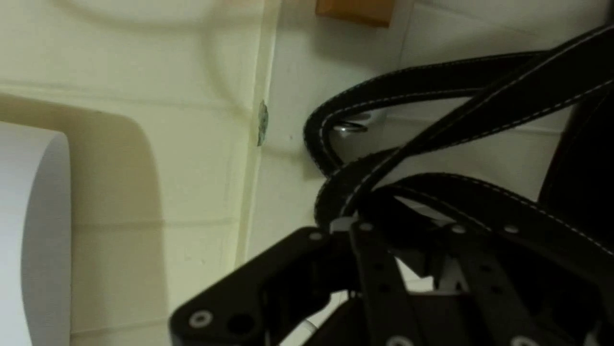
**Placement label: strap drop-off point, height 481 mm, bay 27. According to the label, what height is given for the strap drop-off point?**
481 mm

**What's the depth of the small metal hook at pixel <350, 126> in this frame?**
Seen from the camera, the small metal hook at pixel <350, 126> lies at a depth of 9.4in.

**Could you estimate how far the point at <310, 176> is from the camera?**
Along the camera's viewing axis, the point at <310, 176> is 9.5in out.

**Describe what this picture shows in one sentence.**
A black robotic gripper is reaching toward black straps with light stitching that hang from a small metal hook on a pale wall, with a white curved object at the left.

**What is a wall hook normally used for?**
It is used for hanging things such as bags, coats or straps.

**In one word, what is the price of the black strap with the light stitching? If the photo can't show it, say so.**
Unknown

